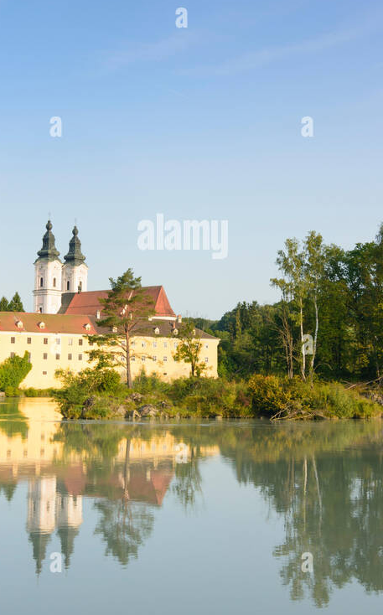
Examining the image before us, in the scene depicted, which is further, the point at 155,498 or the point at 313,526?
the point at 155,498

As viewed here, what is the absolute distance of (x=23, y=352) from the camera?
7924cm

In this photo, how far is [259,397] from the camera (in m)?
40.5

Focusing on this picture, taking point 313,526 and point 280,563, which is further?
point 313,526

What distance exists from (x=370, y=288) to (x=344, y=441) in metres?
25.2

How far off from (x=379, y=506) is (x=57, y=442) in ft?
44.0

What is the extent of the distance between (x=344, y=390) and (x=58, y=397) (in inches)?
564

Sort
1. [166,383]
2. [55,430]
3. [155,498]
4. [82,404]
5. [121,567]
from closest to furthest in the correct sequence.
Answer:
1. [121,567]
2. [155,498]
3. [55,430]
4. [82,404]
5. [166,383]

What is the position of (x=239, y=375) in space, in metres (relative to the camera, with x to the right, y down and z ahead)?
(3.17, 4.54, 55.13)

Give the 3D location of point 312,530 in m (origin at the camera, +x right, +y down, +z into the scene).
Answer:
(1.92, 3.56, 13.32)

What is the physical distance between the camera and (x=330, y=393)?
134ft

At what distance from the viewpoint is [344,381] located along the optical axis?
49.8 m

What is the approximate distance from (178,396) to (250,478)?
931 inches

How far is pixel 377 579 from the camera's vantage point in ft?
34.3

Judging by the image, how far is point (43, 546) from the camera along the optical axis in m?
11.9

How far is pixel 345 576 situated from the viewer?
10558mm

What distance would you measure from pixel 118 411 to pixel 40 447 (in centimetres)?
1432

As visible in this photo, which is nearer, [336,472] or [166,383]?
[336,472]

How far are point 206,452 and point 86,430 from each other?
8488 millimetres

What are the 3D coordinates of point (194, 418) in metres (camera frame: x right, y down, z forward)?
(0.12, 5.33, 39.89)

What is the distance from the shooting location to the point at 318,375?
50.4 metres

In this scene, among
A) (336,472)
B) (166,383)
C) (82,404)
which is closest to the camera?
(336,472)

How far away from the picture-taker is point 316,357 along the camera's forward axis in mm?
53220
